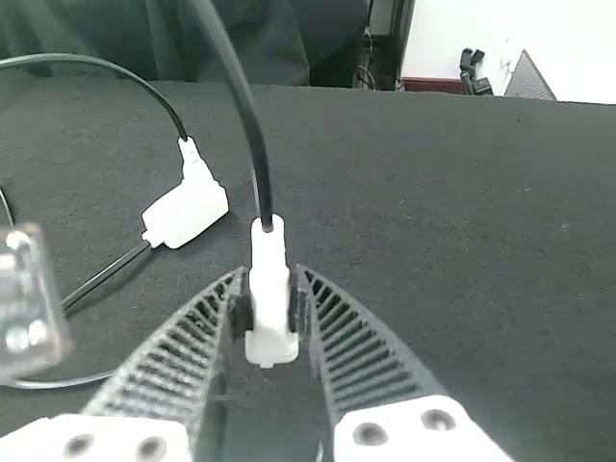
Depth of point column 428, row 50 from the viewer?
approximately 1.378 m

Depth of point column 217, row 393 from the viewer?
approximately 0.091 m

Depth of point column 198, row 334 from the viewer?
approximately 0.102 m

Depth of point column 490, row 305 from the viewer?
approximately 0.239 m

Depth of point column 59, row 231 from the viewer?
approximately 0.285 m

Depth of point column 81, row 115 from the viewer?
approximately 0.377 m

